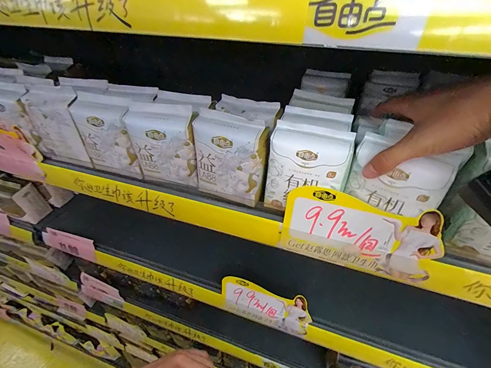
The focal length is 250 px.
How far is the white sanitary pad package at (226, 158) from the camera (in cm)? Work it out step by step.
Endpoints: (230, 114), (230, 200)
Actual span ≈ 11.5 cm
Span in pixels = 200 − 114 = 86 px
Distance from the camera = focal length × actual span ÷ span in pixels = 250 × 11.5 ÷ 86 = 33.4 cm
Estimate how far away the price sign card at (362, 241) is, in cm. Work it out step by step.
Endpoints: (283, 219), (444, 250)
Actual span ≈ 19.7 cm
Span in pixels = √((444 − 283)² + (250 − 219)²) = 164 px
Distance from the camera = focal length × actual span ÷ span in pixels = 250 × 19.7 ÷ 164 = 30.0 cm
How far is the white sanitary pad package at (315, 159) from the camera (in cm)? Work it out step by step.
Endpoints: (282, 120), (282, 211)
Actual span ≈ 11.3 cm
Span in pixels = 211 − 120 = 91 px
Distance from the camera = focal length × actual span ÷ span in pixels = 250 × 11.3 ÷ 91 = 31.0 cm
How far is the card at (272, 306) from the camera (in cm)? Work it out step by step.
Endpoints: (221, 289), (312, 320)
Actual span ≈ 18.2 cm
Span in pixels = √((312 − 221)² + (320 − 289)²) = 96 px
Distance from the camera = focal length × actual span ÷ span in pixels = 250 × 18.2 ÷ 96 = 47.4 cm
